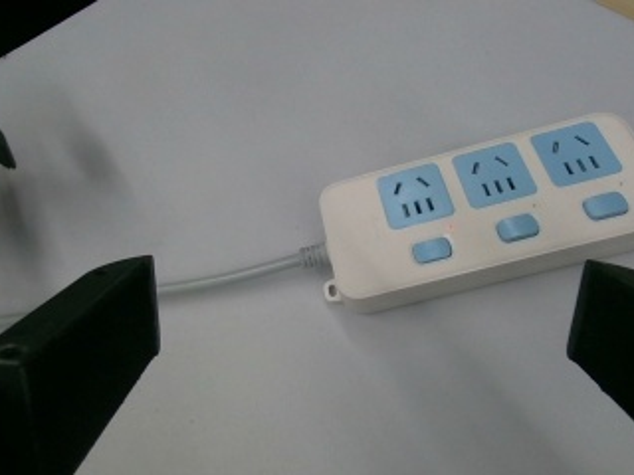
the depth at the point at column 341, row 216? Measure in cm. Number only.
=> 23.1
the depth at the point at column 22, row 204? Measure in cm. Number only.
=> 32.9
the depth at the strip at column 498, row 212? Measure in cm. Number only.
=> 21.4
the depth at the point at column 329, row 331? Measure in cm. Number only.
=> 23.5
the depth at the point at column 230, row 143? Measure in cm. Number only.
=> 31.1
the depth at the point at column 14, row 177? Measure in cm. Number only.
=> 34.5
Depth of the point at column 391, row 222 from the viewer? Measure in cm. Number only.
=> 22.3
Please determine how far apart the strip at column 498, row 212 and the point at column 502, row 331 are. Measure in cm. Number only.
=> 6.0
